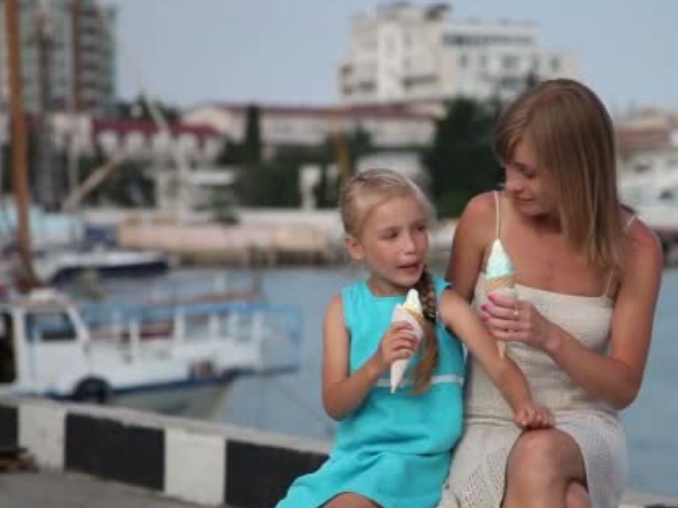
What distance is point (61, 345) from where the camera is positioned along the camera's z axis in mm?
18893

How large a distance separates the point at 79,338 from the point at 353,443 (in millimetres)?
16301

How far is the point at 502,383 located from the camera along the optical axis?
9.78ft

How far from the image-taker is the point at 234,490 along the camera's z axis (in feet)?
16.7

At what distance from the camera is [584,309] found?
3107 millimetres

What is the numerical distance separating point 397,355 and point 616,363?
1.30 feet

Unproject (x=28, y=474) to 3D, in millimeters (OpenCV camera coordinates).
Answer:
(-1024, 728, 5968)

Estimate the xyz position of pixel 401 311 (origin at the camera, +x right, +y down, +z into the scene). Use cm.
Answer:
(10, 9, 297)

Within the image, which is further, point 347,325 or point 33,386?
point 33,386

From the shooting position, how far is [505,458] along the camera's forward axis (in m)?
2.94

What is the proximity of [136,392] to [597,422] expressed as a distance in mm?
17043

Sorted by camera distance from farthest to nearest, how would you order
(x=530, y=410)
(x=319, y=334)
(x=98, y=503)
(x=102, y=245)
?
(x=102, y=245) > (x=319, y=334) > (x=98, y=503) > (x=530, y=410)

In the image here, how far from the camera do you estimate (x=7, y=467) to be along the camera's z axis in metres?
6.02

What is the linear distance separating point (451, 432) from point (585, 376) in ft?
0.83

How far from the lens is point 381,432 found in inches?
121

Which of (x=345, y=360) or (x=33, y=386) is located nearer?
(x=345, y=360)

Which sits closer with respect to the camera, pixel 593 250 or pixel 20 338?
pixel 593 250

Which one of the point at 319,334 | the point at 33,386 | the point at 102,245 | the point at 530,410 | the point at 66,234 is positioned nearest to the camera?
the point at 530,410

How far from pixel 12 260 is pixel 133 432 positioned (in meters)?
20.3

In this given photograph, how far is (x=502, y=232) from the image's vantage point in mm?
3170

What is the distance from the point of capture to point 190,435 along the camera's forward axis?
17.3 feet

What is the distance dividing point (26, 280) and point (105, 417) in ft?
53.0

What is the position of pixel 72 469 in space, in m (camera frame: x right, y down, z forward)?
(-0.89, 0.72, 6.02)
